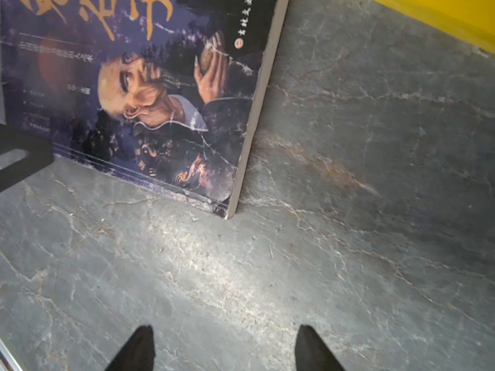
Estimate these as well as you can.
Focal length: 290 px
need to line up on the dark portrait book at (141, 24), how much each way
(in millimeters) A rough figure will do.
50 mm left, then 89 mm up

Along the approach direction, how far must the gripper still advance to reach the dark portrait book (millimeters)? A rough figure will do.
~144 mm

